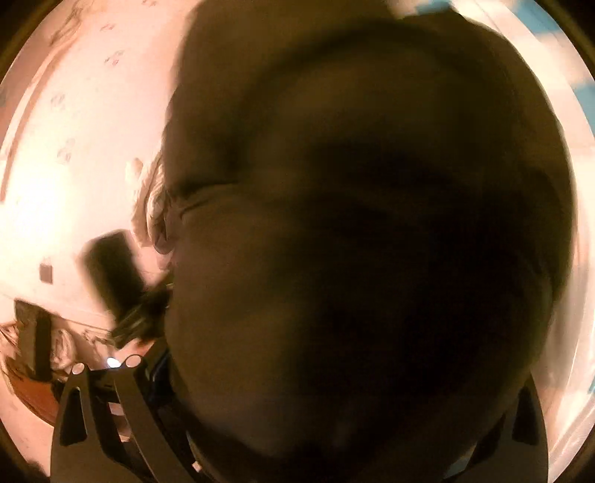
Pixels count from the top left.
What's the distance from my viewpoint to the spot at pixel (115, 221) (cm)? 68.5 centimetres
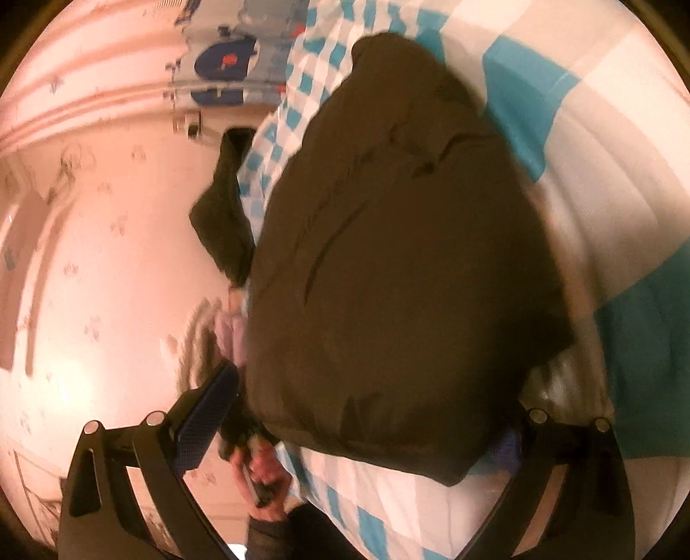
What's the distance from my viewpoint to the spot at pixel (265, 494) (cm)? 29.8 centimetres
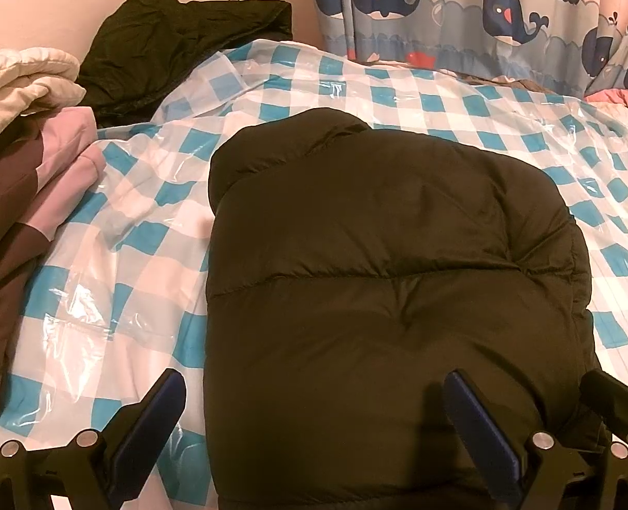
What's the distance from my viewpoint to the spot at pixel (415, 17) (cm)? 74.4 centimetres
